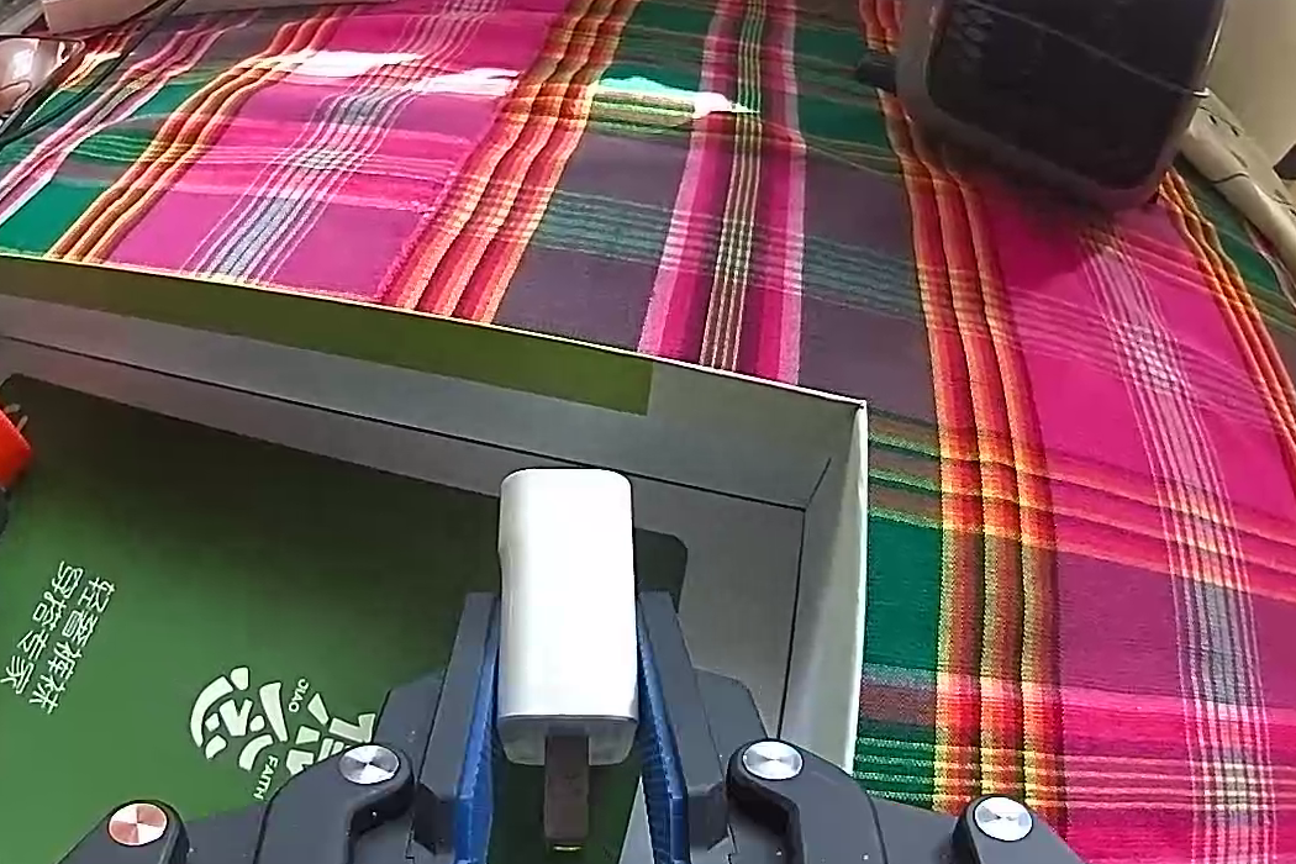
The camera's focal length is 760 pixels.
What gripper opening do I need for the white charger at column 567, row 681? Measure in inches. 0.7
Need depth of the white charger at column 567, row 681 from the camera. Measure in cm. 9.6
